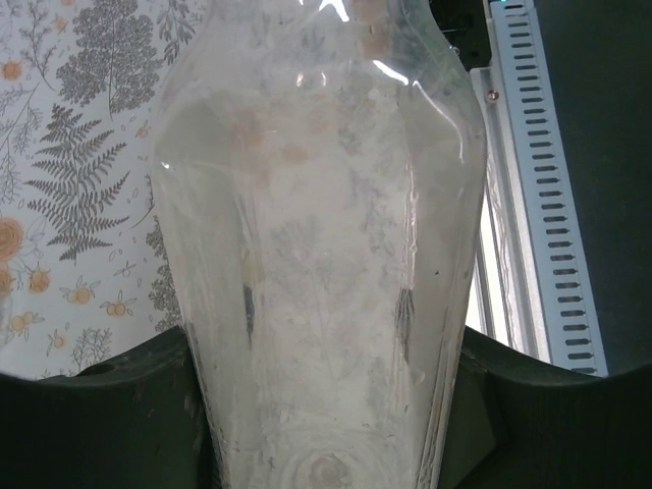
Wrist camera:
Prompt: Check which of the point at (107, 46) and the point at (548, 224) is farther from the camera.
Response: The point at (107, 46).

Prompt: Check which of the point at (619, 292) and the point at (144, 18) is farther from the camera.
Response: The point at (144, 18).

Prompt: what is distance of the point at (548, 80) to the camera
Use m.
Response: Approximately 0.35 metres.

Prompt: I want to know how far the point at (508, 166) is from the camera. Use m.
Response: Approximately 0.34 metres.

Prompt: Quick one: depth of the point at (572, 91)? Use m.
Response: Approximately 0.35 metres.

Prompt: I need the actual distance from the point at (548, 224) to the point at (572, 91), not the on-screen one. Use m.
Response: Approximately 0.13 metres.

